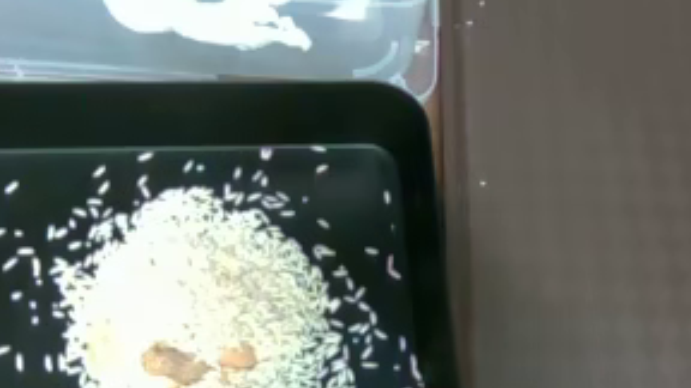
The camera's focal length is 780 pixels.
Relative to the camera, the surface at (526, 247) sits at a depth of 14.4 inches.
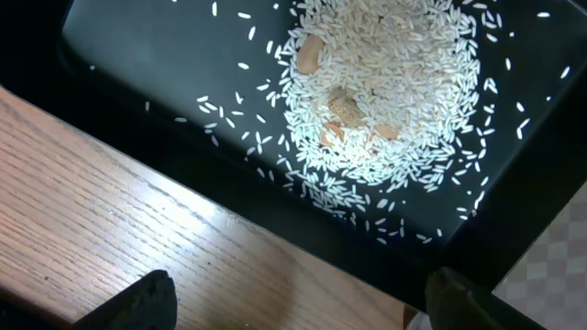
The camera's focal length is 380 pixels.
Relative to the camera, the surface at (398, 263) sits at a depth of 9.0 inches.
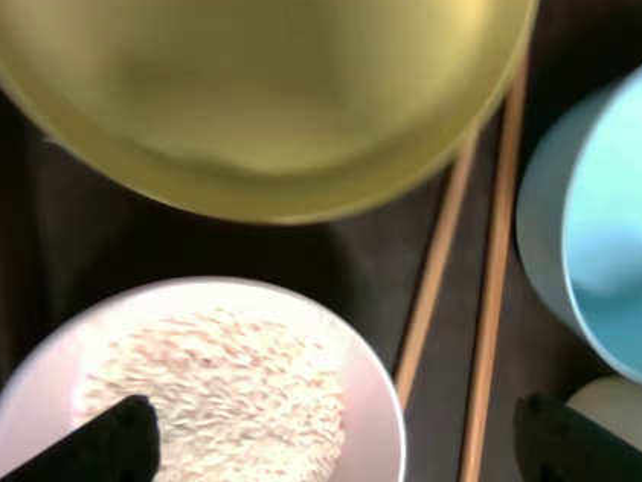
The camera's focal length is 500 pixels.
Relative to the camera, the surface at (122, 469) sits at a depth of 3.5 inches.
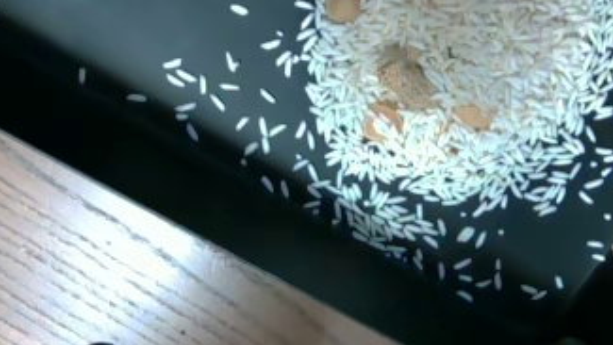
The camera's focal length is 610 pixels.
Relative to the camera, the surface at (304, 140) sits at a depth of 8.3 inches.
